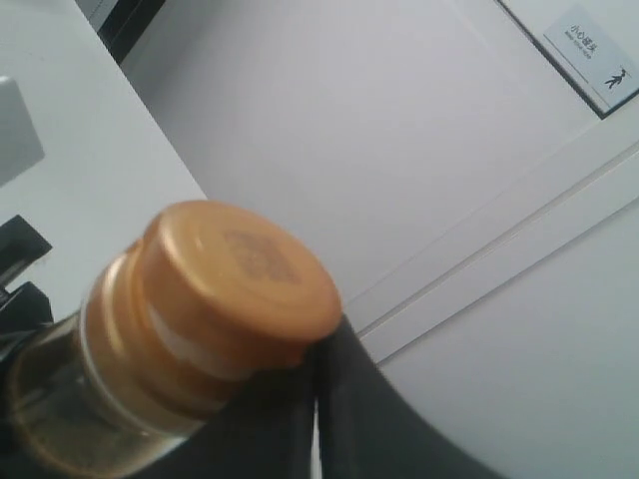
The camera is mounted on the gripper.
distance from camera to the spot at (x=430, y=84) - 0.828 meters.
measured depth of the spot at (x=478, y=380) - 0.846 meters.
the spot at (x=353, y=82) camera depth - 0.883 meters.
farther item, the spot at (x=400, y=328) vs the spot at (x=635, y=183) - The spot at (x=400, y=328).
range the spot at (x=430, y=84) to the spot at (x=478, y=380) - 0.510 meters.
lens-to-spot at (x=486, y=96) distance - 0.795 meters.
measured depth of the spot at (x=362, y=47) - 0.868 meters.
